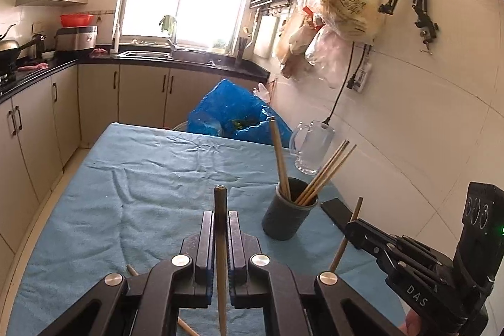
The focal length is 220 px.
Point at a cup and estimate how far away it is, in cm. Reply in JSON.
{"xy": [284, 217], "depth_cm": 36.4}
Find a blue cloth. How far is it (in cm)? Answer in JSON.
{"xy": [140, 191], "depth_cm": 42.1}
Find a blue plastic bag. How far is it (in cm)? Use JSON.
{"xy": [229, 111], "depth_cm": 93.2}
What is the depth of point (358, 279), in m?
0.327
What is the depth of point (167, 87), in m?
1.461
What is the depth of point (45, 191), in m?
1.054
